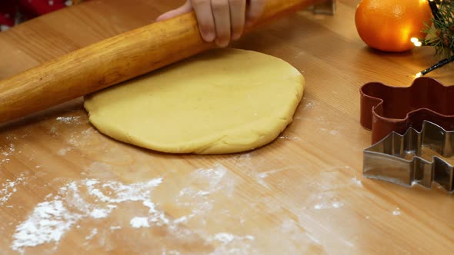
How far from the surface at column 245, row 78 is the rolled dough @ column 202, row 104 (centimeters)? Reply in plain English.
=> approx 6 cm
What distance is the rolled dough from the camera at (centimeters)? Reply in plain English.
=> 81 cm.
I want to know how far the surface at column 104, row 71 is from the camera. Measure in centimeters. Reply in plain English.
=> 82 cm.
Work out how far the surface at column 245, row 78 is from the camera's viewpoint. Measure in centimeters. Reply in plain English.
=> 85 cm, roughly.
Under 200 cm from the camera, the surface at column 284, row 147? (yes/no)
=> Yes.
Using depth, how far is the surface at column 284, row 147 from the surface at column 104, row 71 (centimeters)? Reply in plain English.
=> 17 cm or so.
